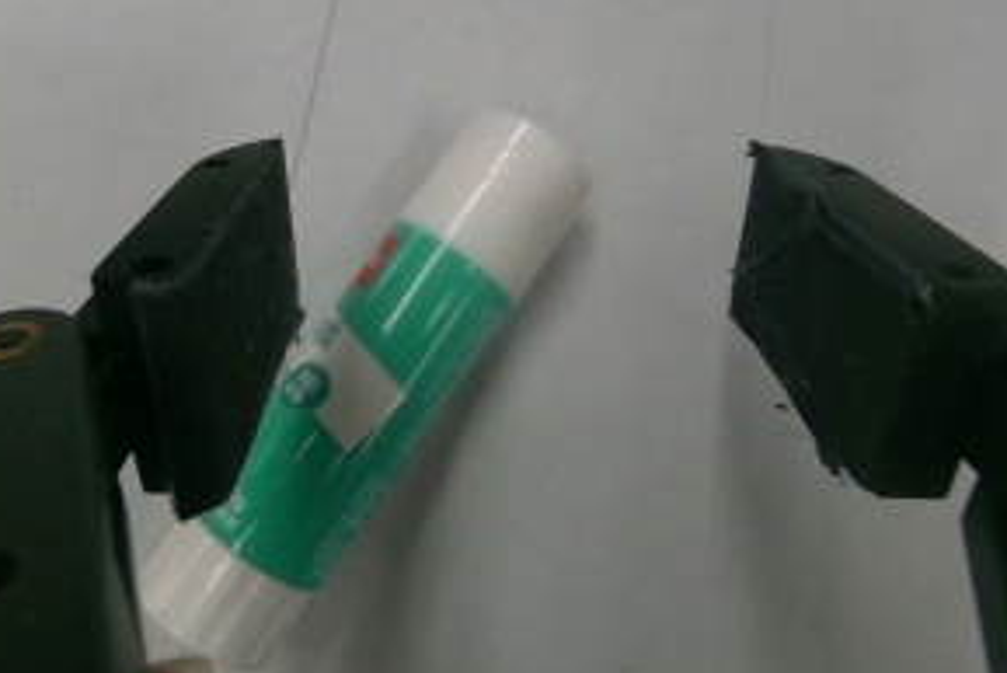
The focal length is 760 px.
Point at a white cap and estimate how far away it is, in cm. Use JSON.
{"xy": [500, 197], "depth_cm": 12.3}
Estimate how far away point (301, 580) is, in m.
0.114
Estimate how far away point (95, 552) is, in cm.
5.0
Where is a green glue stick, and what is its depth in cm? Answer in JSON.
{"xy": [381, 357], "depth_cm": 11.7}
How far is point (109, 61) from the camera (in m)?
0.157
